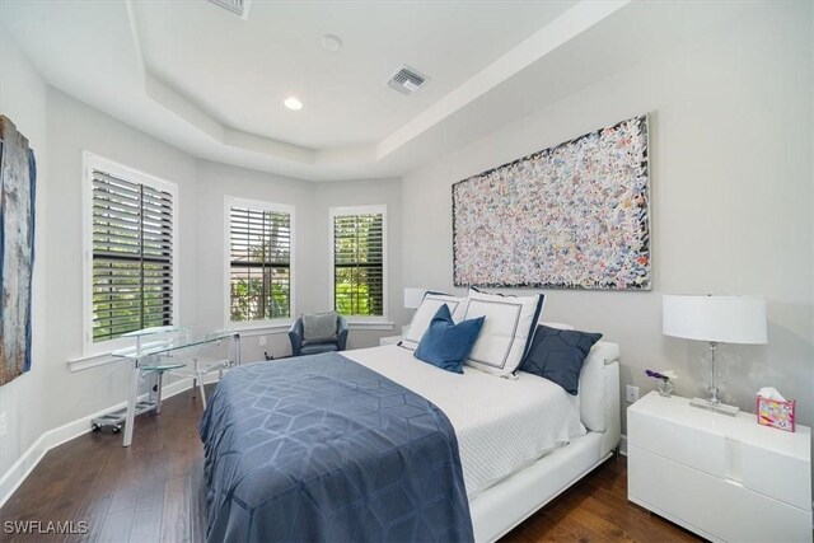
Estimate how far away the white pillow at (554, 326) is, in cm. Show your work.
Endpoints: (538, 323), (574, 328)
Actual size ~ 26.0 cm
Size in pixels = sqrt((574 - 538)**2 + (328 - 323)**2) = 36 px
Focal length ~ 330 px
Distance from the camera = focal length * actual size / size in pixels = 330 * 26.0 / 36 = 238.3 cm
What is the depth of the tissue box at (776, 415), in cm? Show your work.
Endpoints: (756, 413), (795, 413)
Actual size ~ 17.6 cm
Size in pixels = 795 - 756 = 39 px
Distance from the camera = focal length * actual size / size in pixels = 330 * 17.6 / 39 = 148.9 cm
